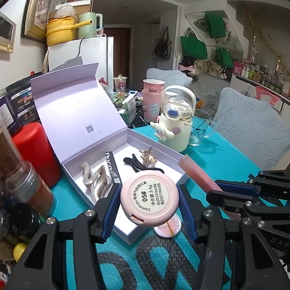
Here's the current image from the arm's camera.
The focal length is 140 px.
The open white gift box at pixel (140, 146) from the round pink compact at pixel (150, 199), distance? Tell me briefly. Straight line: 308 mm.
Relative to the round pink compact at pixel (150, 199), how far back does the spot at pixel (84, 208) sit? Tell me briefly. Depth difference is 152 mm.
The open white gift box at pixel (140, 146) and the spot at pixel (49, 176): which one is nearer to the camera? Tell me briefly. The spot at pixel (49, 176) is in front.
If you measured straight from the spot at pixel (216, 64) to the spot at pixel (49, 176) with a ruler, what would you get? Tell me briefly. About 2728 mm apart.
